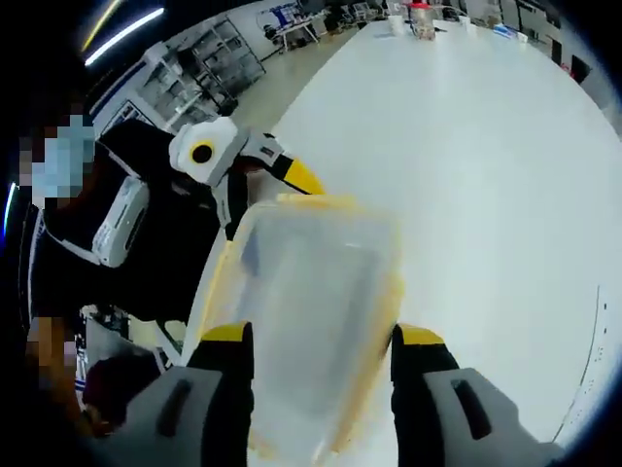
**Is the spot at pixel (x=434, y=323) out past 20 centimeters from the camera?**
Nope.

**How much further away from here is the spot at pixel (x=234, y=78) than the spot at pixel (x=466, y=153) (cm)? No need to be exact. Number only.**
233

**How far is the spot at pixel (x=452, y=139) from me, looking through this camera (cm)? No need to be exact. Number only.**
21

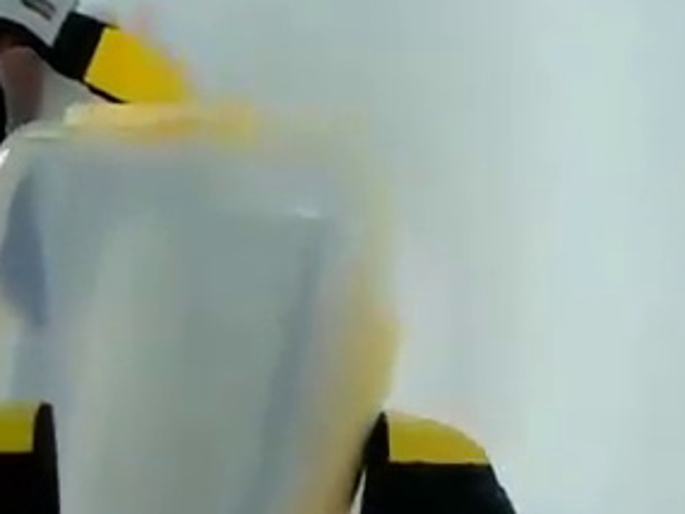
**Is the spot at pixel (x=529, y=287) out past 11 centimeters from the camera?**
Yep.

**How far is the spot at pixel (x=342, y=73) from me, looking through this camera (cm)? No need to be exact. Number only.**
21

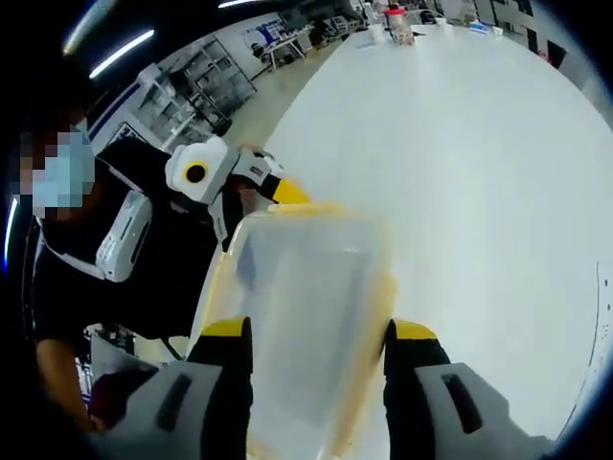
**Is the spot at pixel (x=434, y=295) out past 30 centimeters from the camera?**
Nope.

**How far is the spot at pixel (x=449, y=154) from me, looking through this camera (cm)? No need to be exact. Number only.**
20

